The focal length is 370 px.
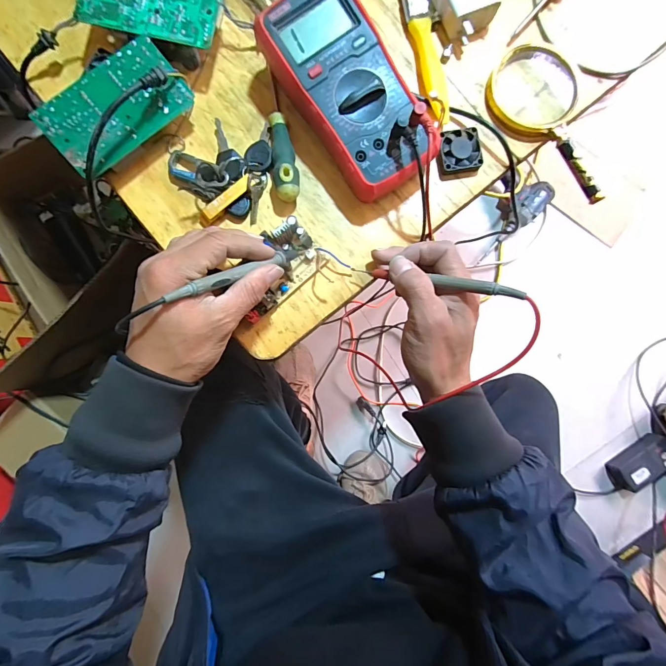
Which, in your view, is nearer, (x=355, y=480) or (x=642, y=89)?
(x=355, y=480)

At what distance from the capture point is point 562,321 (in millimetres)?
950

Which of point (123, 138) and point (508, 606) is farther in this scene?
point (123, 138)

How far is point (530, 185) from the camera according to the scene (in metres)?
0.880

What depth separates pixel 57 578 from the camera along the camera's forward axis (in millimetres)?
238

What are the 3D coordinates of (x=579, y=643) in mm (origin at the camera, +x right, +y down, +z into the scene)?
(175, 220, 259)

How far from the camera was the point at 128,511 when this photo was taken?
9.73 inches

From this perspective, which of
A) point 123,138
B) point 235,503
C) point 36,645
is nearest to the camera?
point 36,645

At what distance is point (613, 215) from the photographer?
0.934 meters

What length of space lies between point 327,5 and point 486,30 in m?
0.174

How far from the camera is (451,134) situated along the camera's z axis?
0.356 metres

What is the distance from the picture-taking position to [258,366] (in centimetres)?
44.4

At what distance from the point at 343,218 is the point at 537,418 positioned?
0.441 meters

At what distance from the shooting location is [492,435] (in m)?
0.295

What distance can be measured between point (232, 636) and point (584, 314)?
3.311 feet

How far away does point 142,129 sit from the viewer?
0.333 metres

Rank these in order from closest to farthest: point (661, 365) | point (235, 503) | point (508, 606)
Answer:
1. point (508, 606)
2. point (235, 503)
3. point (661, 365)

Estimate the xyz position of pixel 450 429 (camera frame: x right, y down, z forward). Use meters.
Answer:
(0.098, 0.081, 0.304)

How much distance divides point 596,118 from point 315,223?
101.3 centimetres

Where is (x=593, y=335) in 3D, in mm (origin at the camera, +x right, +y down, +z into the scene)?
(669, 6, 936)

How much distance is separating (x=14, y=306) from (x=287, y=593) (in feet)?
2.939

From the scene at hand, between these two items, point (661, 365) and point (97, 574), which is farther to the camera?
point (661, 365)

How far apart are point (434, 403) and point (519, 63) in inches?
13.83
